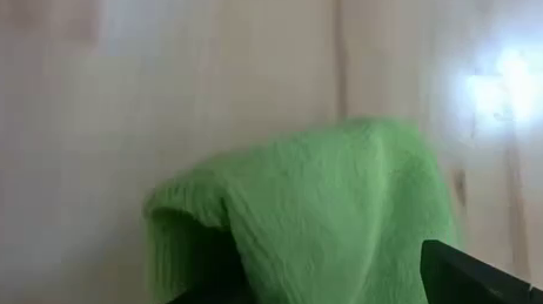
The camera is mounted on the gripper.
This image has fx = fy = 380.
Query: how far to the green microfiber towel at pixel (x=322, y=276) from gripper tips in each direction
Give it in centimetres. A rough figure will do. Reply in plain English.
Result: Move the gripper 1 centimetre left, 0 centimetres down and 0 centimetres back.
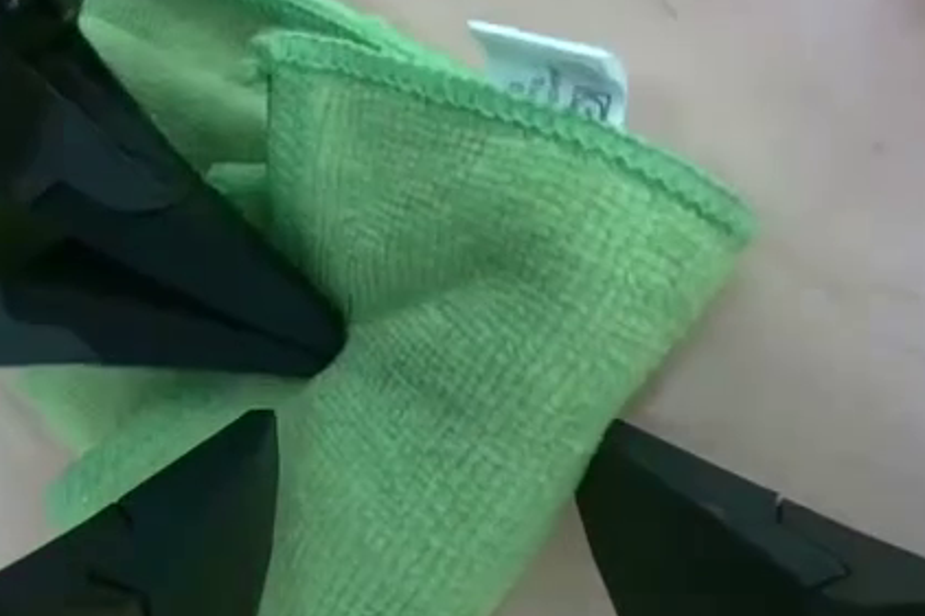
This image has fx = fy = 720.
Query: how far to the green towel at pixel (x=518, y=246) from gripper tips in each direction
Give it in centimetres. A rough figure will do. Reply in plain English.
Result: Move the gripper 1 centimetre right, 3 centimetres up and 0 centimetres back.
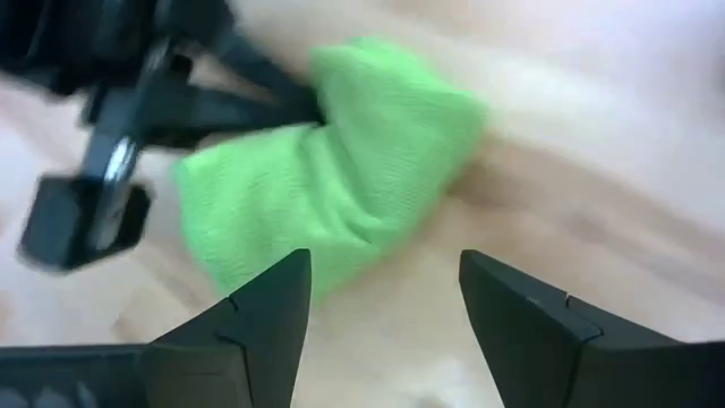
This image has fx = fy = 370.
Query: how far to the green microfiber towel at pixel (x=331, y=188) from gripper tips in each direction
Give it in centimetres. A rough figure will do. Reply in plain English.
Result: Move the gripper 2 centimetres left, 1 centimetre up and 3 centimetres forward.
